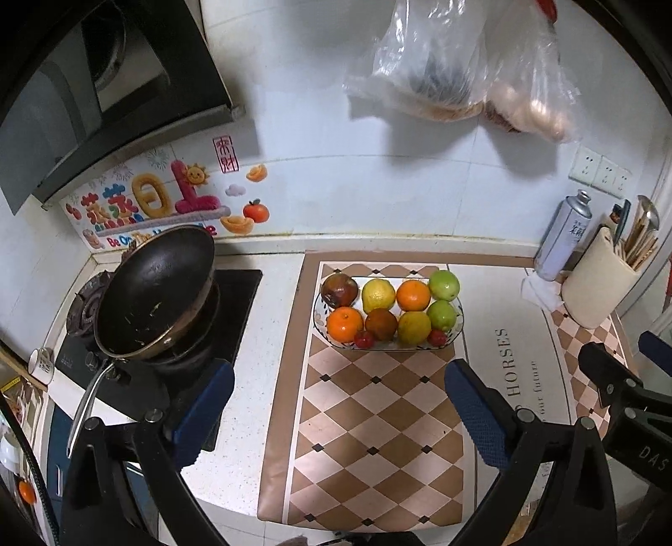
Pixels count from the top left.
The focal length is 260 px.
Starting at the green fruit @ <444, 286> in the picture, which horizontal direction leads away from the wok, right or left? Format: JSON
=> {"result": "right"}
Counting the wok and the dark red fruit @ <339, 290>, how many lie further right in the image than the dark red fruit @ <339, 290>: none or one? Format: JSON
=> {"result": "none"}
